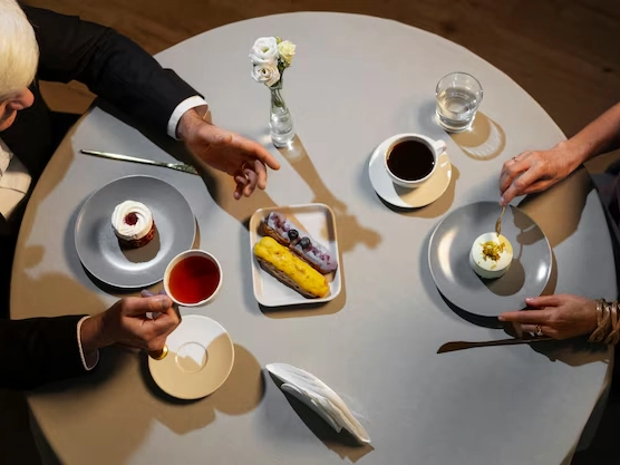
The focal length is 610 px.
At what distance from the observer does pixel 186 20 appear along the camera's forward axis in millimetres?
2905

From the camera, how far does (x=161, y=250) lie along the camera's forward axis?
150 cm

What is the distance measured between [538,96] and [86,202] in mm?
2022

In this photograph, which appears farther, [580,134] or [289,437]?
[580,134]

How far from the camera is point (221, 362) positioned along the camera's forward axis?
4.50ft

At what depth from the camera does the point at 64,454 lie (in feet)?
4.29

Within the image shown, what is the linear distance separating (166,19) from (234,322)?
2003 millimetres

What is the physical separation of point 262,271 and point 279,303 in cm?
10

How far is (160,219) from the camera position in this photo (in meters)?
1.52

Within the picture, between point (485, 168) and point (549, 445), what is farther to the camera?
point (485, 168)

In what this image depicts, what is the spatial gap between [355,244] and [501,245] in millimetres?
342

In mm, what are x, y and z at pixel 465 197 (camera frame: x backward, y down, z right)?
(-1526, -87, 391)

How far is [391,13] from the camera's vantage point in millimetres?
2864

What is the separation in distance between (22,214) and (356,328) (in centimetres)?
98

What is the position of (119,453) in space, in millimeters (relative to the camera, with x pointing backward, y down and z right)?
(-1312, 473, -407)

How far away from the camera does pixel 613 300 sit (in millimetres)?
1391

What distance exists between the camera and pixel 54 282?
1.47 meters

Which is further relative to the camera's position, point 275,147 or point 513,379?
point 275,147

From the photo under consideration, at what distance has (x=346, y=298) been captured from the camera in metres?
1.43

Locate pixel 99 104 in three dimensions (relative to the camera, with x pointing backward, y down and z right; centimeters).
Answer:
(-167, -35, -57)

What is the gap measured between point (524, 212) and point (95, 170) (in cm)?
109
